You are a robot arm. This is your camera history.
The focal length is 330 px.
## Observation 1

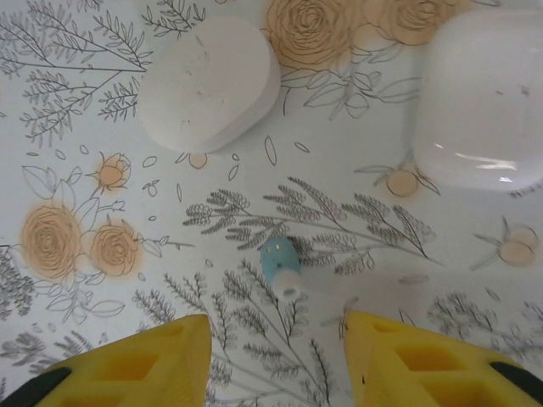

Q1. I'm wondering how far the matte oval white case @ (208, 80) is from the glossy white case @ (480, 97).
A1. approximately 93 mm

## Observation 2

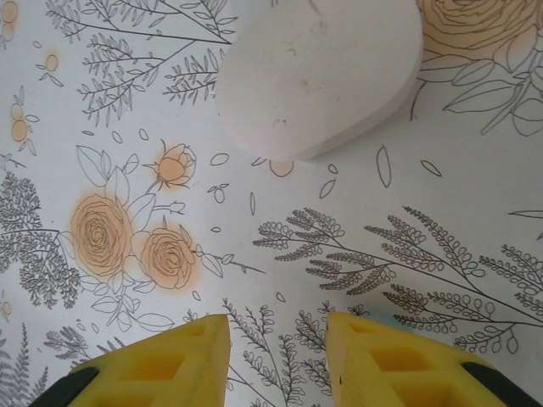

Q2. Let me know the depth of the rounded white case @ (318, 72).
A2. approximately 86 mm

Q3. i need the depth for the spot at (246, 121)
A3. approximately 95 mm

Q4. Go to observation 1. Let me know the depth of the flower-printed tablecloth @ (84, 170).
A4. approximately 170 mm

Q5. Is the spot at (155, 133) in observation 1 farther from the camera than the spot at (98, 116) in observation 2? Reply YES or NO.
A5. NO

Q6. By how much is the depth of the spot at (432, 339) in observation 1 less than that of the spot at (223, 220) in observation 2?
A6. 58 mm

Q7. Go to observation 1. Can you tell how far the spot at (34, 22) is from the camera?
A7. approximately 175 mm

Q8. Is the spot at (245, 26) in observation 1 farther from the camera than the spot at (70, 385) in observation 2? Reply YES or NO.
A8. YES

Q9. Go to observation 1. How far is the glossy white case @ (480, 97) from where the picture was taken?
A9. approximately 106 mm

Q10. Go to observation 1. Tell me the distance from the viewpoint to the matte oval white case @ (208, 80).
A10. approximately 123 mm

